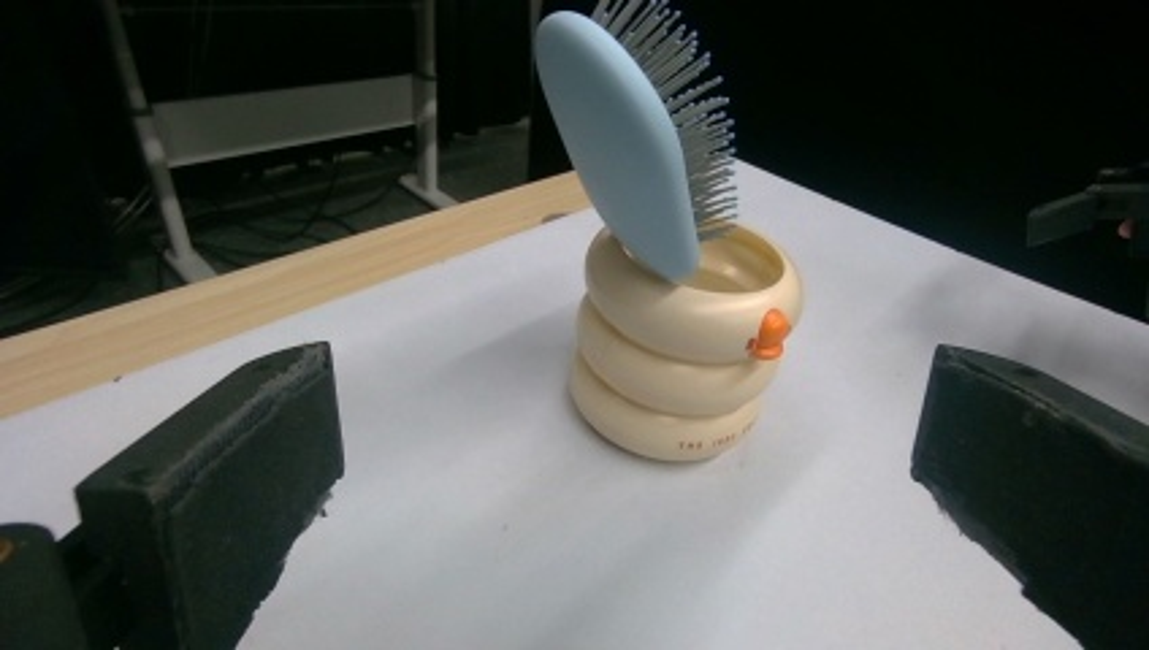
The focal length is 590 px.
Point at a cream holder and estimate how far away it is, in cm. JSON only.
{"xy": [681, 342], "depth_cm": 24.7}
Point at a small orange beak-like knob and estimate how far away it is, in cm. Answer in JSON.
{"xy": [762, 348], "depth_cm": 24.7}
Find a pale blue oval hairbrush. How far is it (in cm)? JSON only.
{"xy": [643, 128], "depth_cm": 17.0}
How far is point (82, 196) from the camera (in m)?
1.107
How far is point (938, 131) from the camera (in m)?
0.899
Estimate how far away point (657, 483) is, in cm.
28.6
